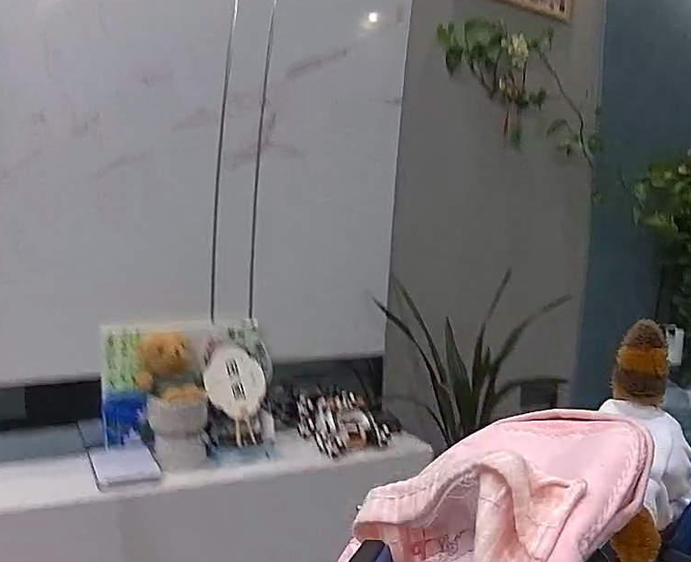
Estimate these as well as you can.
Euclidean distance pixel (234, 159) to pixel (556, 113) (m) = 1.1
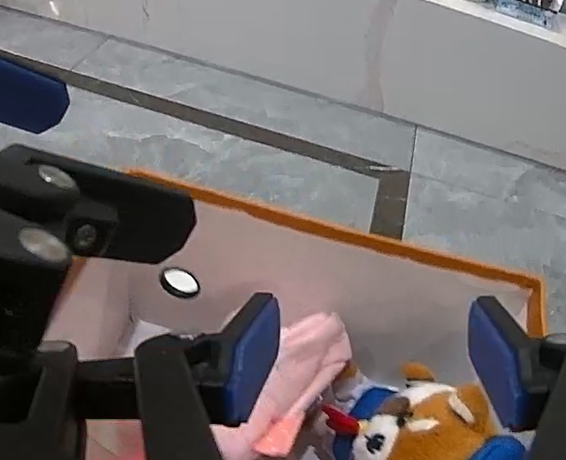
Euclidean distance pixel (510, 136) to pixel (322, 205) (m) = 0.5
